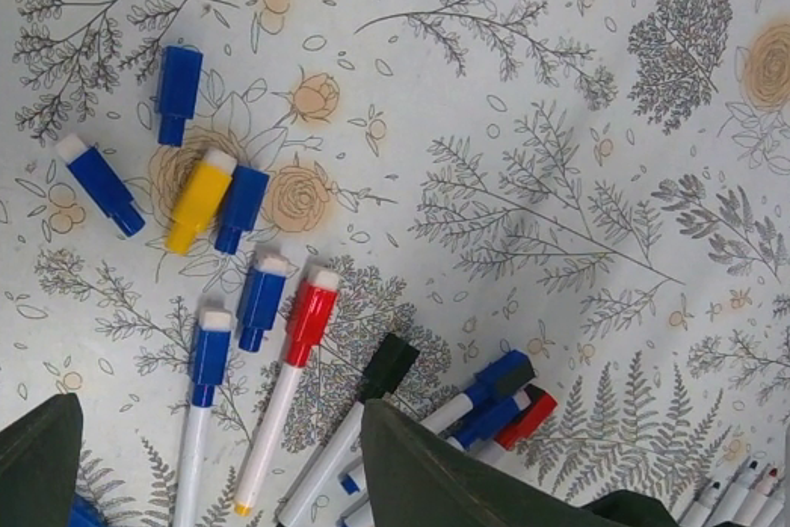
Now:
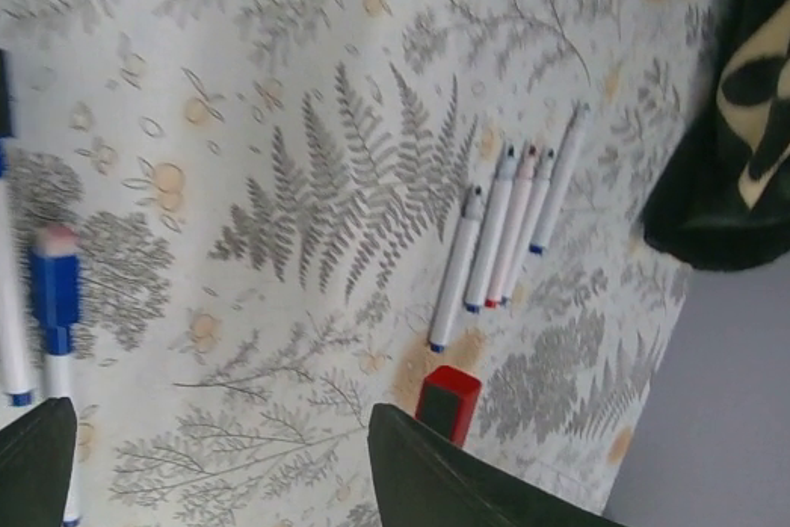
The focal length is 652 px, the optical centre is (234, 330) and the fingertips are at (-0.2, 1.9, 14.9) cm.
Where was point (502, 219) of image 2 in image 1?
[731, 516]
